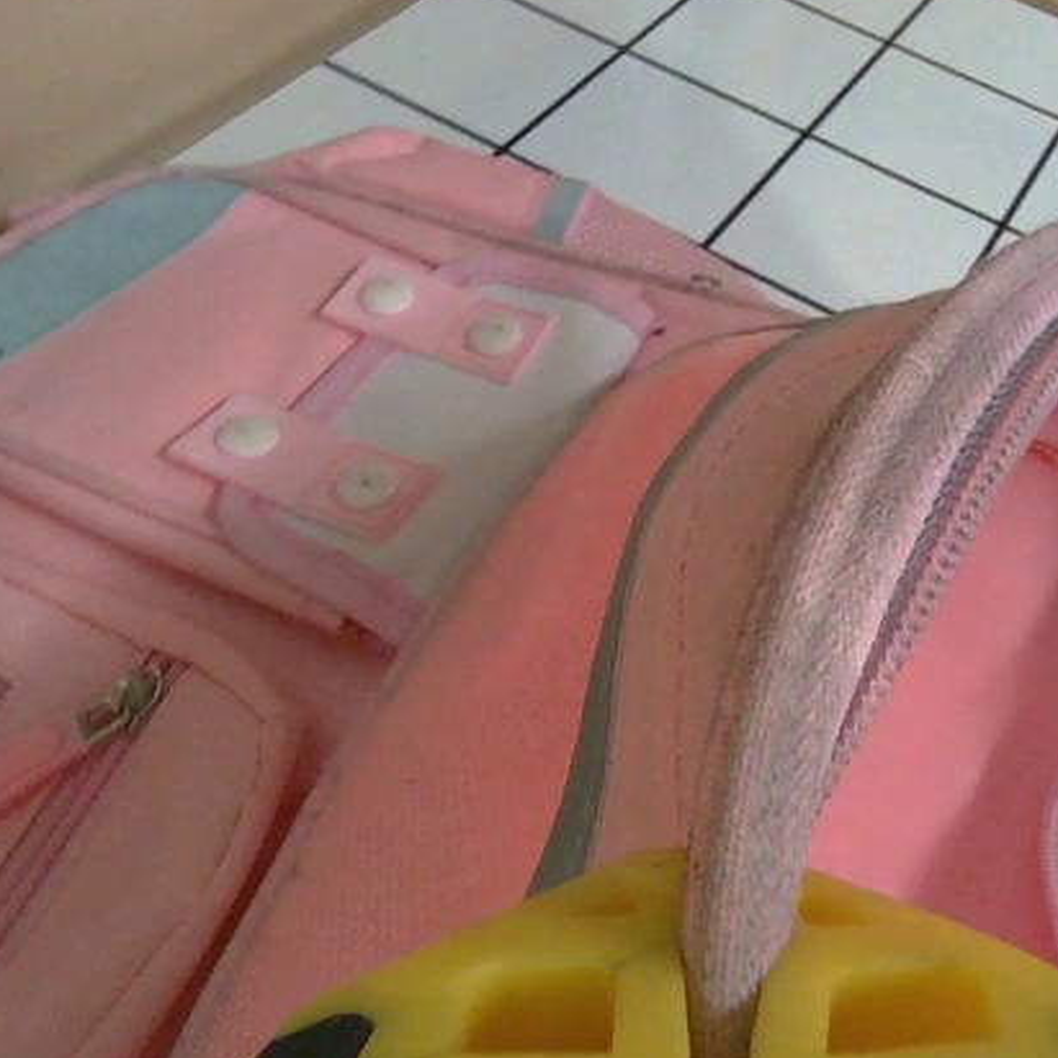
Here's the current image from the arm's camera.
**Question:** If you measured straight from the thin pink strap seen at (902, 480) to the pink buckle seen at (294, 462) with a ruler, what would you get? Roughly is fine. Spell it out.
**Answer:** Twenty-three centimetres.

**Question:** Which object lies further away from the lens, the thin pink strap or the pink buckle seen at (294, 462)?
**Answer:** The pink buckle.

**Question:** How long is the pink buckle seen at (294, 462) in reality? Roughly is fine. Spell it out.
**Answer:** Six centimetres.

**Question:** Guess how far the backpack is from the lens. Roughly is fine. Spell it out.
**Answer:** Twenty-seven centimetres.

